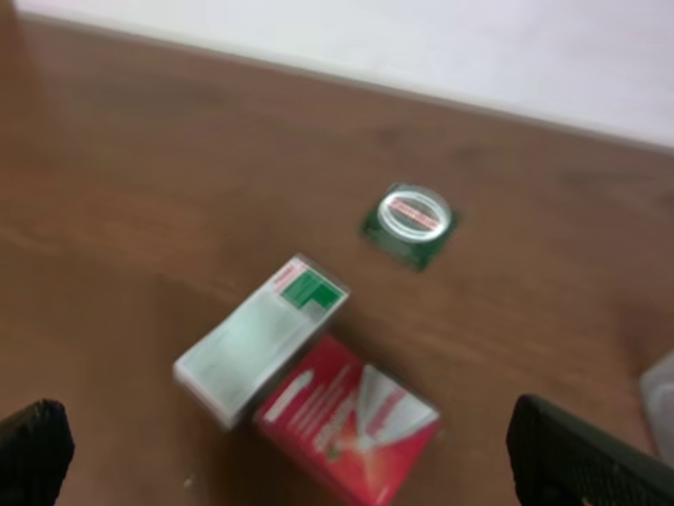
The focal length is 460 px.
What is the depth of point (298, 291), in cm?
33.2
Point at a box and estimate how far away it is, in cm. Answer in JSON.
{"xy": [342, 419], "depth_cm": 27.2}
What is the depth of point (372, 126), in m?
0.50
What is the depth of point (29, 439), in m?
0.08
